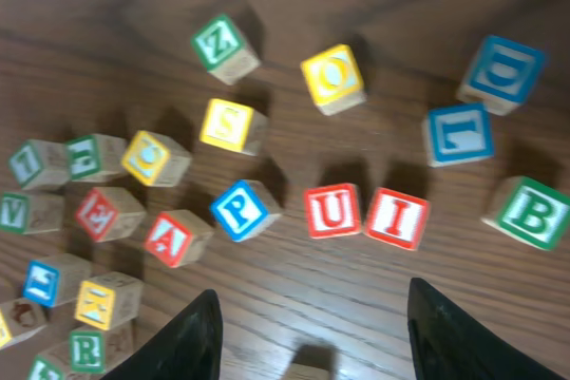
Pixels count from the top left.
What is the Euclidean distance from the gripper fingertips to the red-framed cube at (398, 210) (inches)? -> 4.6
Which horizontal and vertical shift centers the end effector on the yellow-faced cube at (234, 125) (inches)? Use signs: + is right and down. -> (-1.8, -0.6)
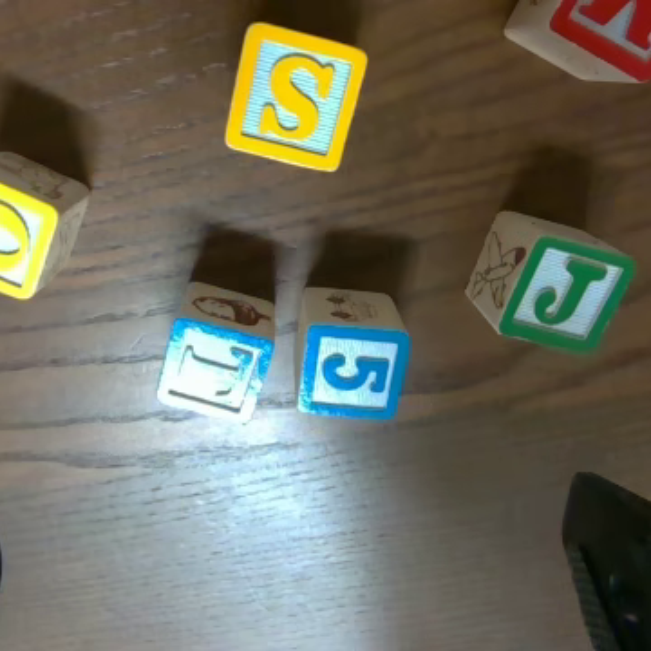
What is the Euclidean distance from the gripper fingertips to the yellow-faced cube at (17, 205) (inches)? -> 4.3
